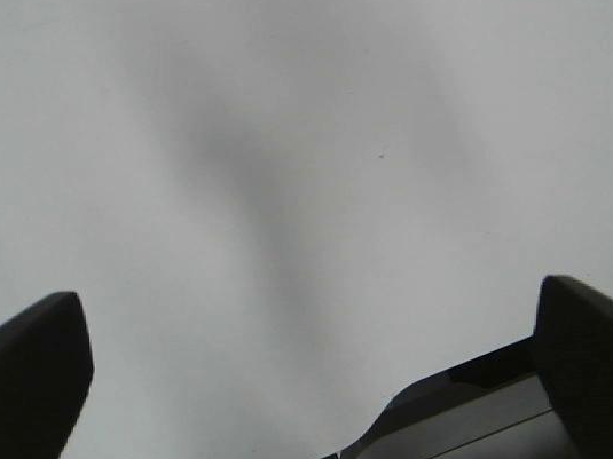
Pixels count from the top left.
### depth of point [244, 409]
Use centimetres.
I'd estimate 33.2 centimetres.

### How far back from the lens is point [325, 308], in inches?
Its depth is about 12.8 inches.

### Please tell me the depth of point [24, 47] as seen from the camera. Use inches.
11.2 inches from the camera.

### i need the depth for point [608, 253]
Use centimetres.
33.4 centimetres or so.

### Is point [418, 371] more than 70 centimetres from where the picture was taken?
No.

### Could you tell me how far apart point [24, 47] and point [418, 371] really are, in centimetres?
About 27.6 centimetres, straight-line.

